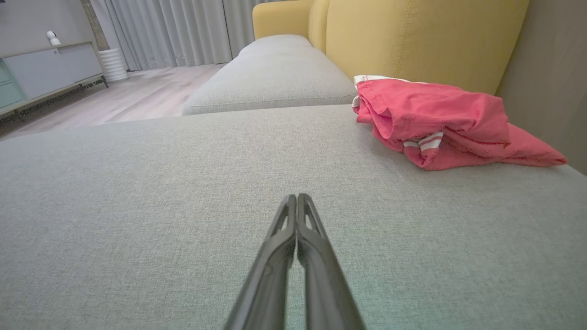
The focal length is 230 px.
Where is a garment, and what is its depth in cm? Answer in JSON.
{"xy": [445, 121], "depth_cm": 21.3}
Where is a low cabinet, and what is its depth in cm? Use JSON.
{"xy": [46, 73], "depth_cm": 188.4}
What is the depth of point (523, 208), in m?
0.204
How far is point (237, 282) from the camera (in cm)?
16.4
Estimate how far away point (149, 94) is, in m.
2.193
